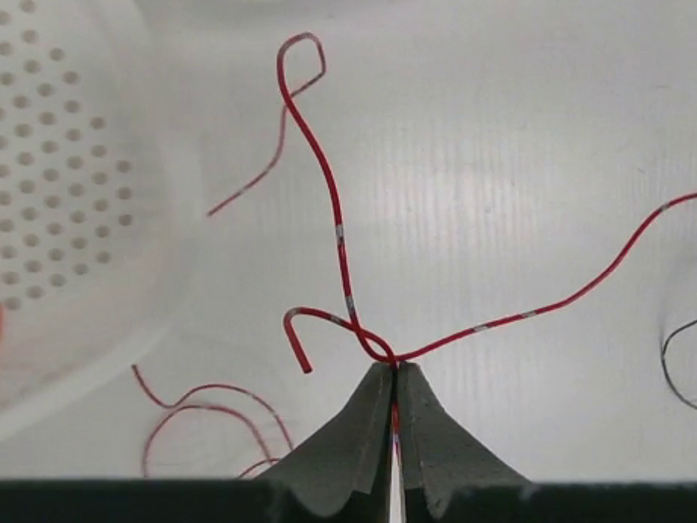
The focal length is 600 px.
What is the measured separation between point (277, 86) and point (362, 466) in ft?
0.778

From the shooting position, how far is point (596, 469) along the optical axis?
328 millimetres

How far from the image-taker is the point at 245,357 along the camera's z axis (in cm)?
30.6

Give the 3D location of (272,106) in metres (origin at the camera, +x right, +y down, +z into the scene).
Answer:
(-0.035, -0.072, 0.289)

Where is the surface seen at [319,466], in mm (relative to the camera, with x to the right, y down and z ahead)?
(-4, 28, 80)

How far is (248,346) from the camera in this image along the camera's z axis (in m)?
0.305

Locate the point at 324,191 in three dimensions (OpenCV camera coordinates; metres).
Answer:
(-0.011, -0.034, 0.296)

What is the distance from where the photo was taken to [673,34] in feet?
0.960

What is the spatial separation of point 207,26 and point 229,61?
1.7cm

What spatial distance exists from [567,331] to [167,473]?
0.227 metres

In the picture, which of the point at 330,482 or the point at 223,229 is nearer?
the point at 330,482

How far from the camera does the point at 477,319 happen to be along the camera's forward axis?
0.309 metres

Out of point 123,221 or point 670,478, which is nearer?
point 123,221

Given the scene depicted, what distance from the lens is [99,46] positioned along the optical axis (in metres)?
0.278

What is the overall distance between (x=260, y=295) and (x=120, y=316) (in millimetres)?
68

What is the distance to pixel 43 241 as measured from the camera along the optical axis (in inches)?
11.39

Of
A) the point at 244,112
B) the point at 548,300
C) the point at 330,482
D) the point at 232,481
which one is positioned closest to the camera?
the point at 232,481

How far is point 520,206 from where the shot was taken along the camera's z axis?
30.2cm

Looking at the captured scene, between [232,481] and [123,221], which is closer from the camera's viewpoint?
[232,481]

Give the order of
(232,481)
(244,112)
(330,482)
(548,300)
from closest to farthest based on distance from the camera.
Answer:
(232,481) → (330,482) → (244,112) → (548,300)

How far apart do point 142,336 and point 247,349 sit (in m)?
0.051

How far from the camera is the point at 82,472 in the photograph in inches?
12.23

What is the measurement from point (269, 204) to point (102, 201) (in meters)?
0.077
